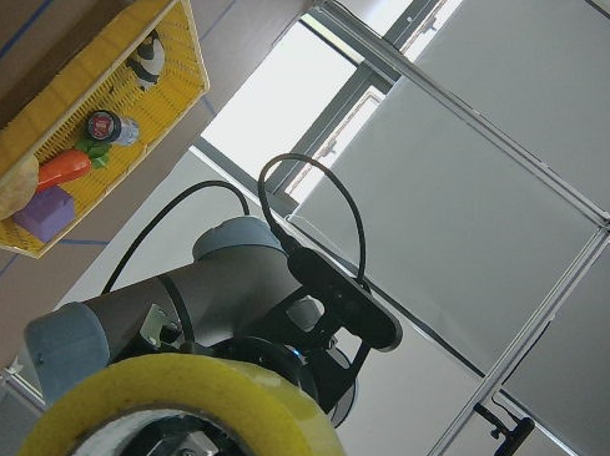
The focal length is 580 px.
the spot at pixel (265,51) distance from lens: 135.7 centimeters
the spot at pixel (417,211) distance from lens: 268.8 centimeters
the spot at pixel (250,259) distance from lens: 48.3 centimeters
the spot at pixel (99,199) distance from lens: 94.0 centimeters
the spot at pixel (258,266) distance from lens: 48.1 centimeters
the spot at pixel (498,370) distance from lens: 131.3 centimeters
